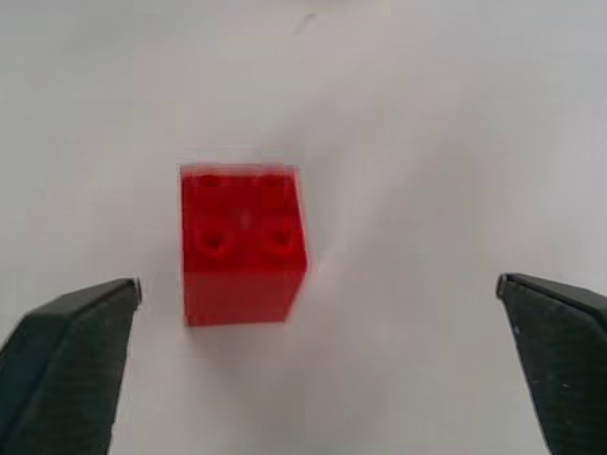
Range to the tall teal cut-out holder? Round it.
I can't find the tall teal cut-out holder in this picture.
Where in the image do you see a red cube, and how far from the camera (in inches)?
x=241, y=244, 5in
